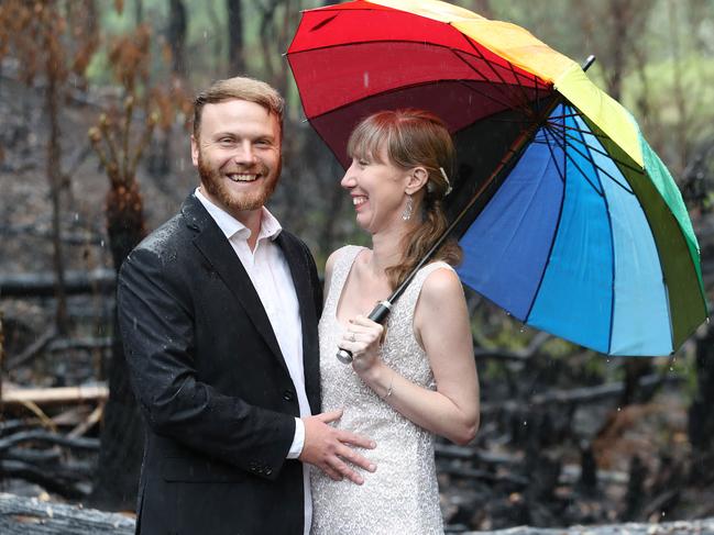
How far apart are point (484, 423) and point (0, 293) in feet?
14.8

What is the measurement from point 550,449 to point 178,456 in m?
6.49

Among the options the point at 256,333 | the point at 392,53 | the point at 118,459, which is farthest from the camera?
the point at 118,459

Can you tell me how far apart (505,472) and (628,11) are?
271 inches

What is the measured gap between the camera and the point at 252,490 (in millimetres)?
3197

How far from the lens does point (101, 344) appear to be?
873cm

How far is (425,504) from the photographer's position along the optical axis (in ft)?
10.8

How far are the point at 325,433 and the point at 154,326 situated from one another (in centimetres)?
61

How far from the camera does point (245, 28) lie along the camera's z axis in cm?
1588

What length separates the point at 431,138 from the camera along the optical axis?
3.36 m

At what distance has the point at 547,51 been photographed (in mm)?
3250

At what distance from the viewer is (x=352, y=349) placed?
3152 millimetres

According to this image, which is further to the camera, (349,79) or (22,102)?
(22,102)

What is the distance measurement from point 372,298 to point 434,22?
95 centimetres

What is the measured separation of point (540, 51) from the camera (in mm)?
3211

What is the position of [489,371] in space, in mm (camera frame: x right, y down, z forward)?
(1346, 1066, 10695)

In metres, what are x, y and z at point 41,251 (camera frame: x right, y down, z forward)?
(-3.66, -0.19, 12.15)

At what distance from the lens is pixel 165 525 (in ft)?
10.5

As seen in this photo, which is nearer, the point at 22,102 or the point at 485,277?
the point at 485,277

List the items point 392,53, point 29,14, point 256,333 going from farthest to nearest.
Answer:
1. point 29,14
2. point 392,53
3. point 256,333

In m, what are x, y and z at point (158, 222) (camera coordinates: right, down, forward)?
(-2.39, -0.54, 12.63)

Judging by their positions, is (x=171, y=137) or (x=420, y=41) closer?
(x=420, y=41)

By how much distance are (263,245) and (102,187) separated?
10470 millimetres
